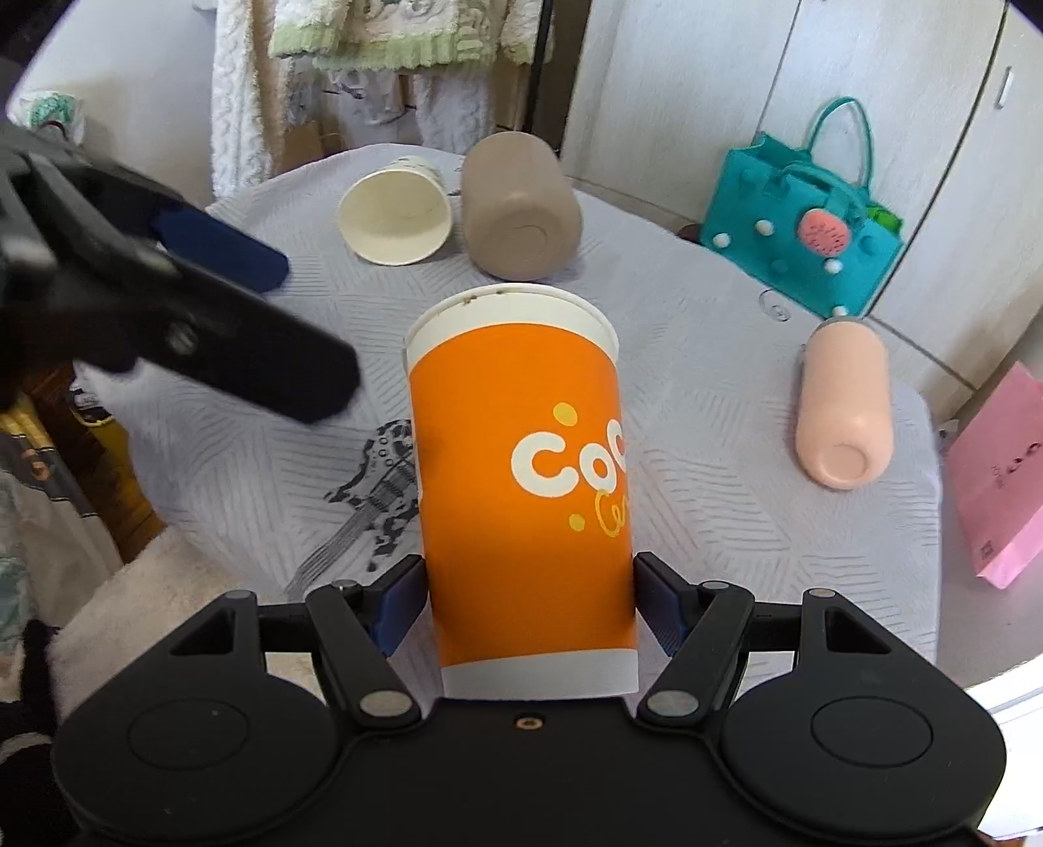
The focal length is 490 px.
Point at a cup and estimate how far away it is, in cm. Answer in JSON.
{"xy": [519, 451], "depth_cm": 12.0}
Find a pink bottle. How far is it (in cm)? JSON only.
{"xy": [845, 436], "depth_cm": 20.6}
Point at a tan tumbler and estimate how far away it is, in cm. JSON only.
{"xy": [523, 219], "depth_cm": 25.2}
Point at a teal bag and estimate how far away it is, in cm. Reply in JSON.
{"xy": [806, 230], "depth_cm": 53.9}
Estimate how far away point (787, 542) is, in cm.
21.2
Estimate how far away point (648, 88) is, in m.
0.66
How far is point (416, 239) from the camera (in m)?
0.29
